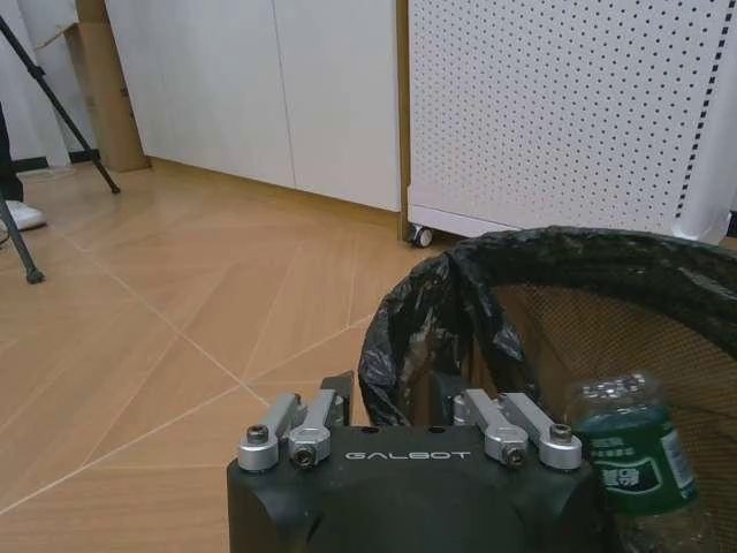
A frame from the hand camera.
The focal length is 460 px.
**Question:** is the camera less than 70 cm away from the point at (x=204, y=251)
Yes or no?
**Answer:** No

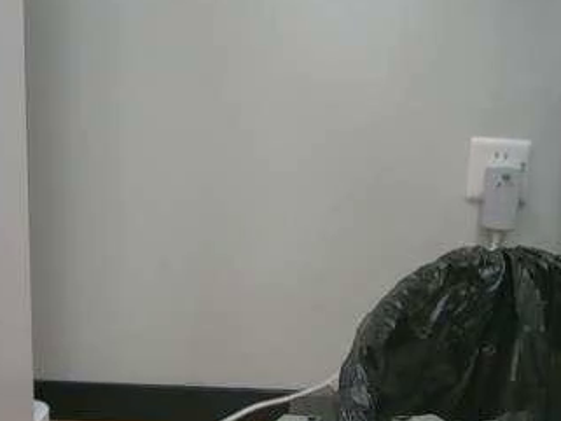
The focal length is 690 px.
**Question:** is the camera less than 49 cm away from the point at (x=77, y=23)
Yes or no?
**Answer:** No

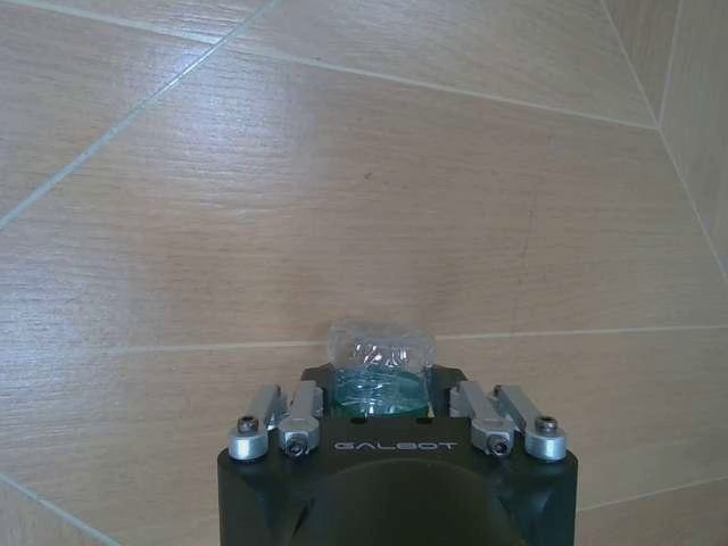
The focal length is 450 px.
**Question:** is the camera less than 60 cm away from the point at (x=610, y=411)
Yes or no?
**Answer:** Yes

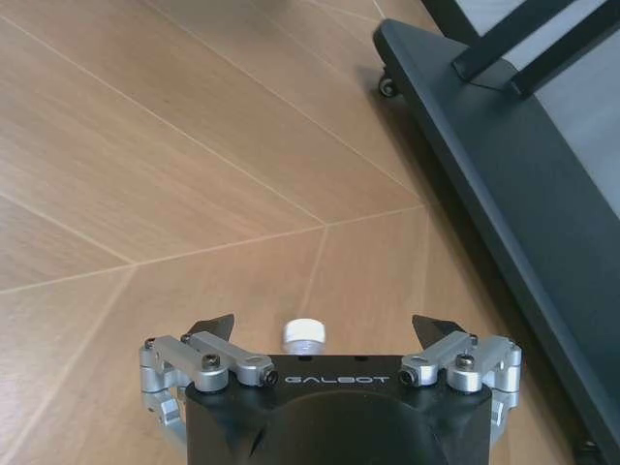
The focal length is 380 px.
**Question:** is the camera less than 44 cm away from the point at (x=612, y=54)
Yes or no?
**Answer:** No

